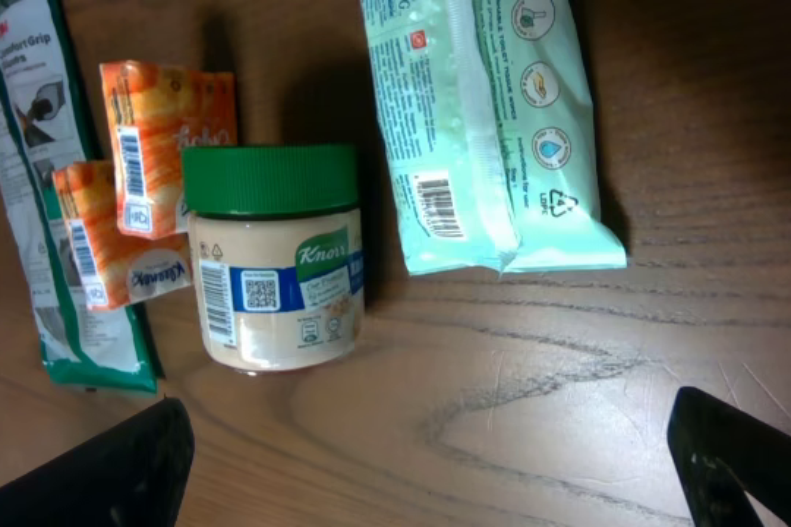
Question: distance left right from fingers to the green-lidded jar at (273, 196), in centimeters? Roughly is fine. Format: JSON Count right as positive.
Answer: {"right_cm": -5}

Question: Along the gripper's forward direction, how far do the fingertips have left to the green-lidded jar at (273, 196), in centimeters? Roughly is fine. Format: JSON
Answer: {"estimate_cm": 8}

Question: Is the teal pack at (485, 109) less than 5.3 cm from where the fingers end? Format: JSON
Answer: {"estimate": false}

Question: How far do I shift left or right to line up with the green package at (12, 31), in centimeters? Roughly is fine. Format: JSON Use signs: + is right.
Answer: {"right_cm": -26}

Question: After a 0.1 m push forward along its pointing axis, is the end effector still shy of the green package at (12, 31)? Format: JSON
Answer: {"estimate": true}

